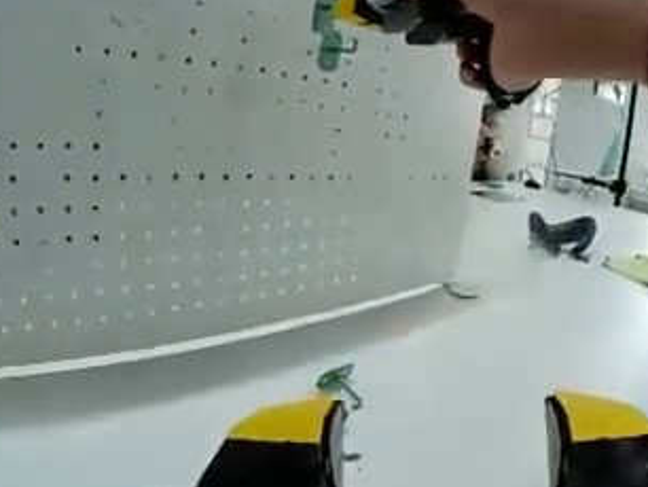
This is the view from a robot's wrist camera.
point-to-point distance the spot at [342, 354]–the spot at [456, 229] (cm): 30.5
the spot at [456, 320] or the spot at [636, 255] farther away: spot at [636, 255]
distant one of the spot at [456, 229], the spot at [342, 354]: spot at [456, 229]
